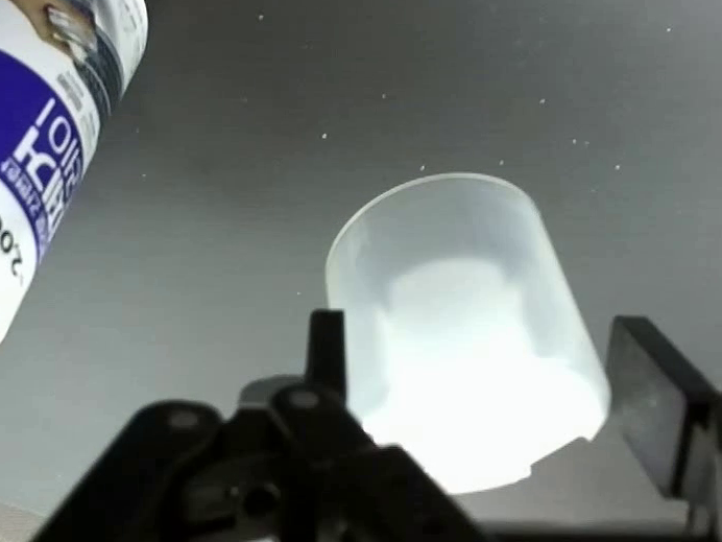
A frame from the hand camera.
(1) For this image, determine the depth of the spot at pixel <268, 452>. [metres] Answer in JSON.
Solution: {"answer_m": 0.116}
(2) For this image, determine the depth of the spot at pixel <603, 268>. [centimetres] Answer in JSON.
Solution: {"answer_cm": 38.1}
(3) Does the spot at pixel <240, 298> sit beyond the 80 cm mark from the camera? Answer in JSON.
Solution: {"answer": false}
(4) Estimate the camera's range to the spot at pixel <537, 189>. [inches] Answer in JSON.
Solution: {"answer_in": 13.8}
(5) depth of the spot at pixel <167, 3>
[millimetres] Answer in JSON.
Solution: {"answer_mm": 291}
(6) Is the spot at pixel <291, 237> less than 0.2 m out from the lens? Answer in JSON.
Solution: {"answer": false}
